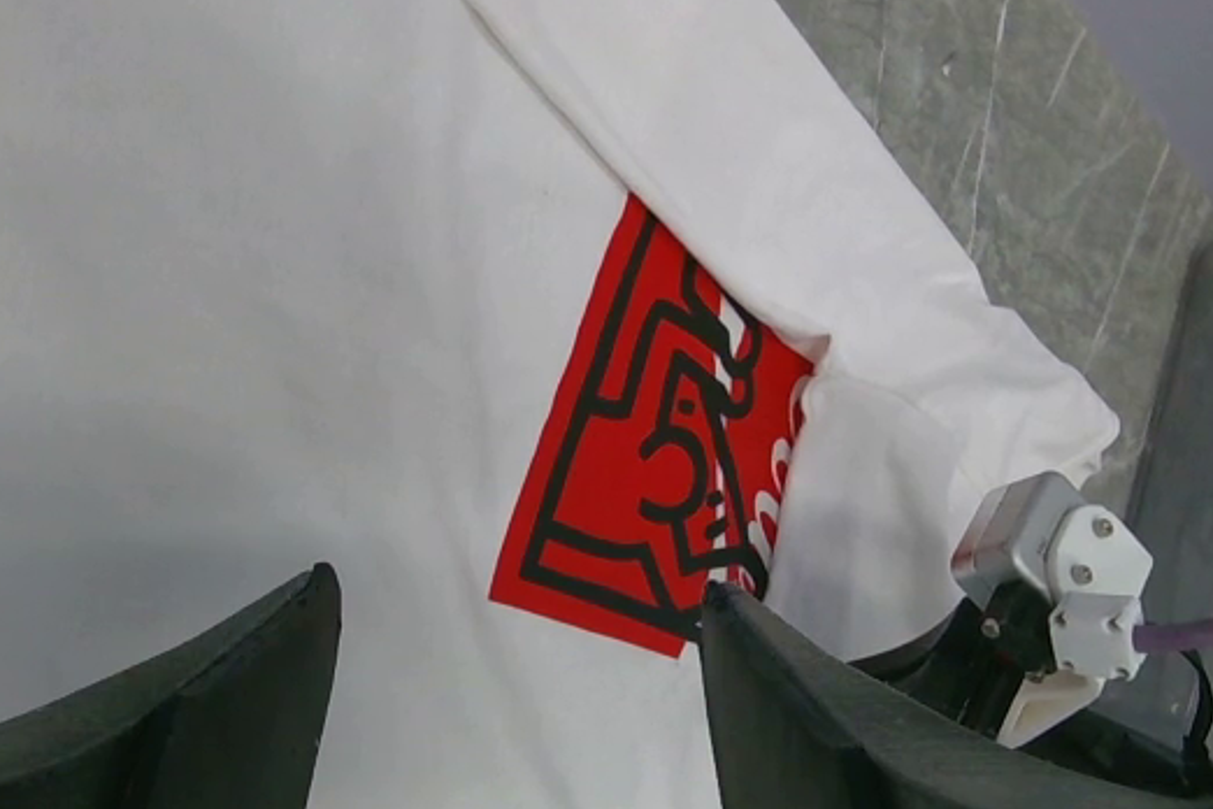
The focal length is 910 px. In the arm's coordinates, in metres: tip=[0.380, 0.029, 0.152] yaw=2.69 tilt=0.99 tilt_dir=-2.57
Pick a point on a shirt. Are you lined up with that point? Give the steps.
Shirt: at (163, 275)
Where the gripper would land if it went straight down: (236, 514)
Gap right in the picture ≈ -0.019 m
Gap up in the picture ≈ 0.065 m
Picture right, in the arm's axes = (cos(yaw), sin(yaw)) = (cos(2.69), sin(2.69)) = (-0.900, 0.436)
Picture up, in the arm's axes = (-sin(yaw), cos(yaw)) = (-0.436, -0.900)
Move = gap right · picture right + gap up · picture up = -0.019 · (-0.900, 0.436) + 0.065 · (-0.436, -0.900) = (-0.011, -0.067) m
Goal = tip + move = (0.380, 0.029) + (-0.011, -0.067) = (0.369, -0.038) m
Length of the move = √((-0.011)² + (-0.067)²) = 0.068 m
Lined up (within 0.02 m)? 0.068 ≥ 0.02, so no
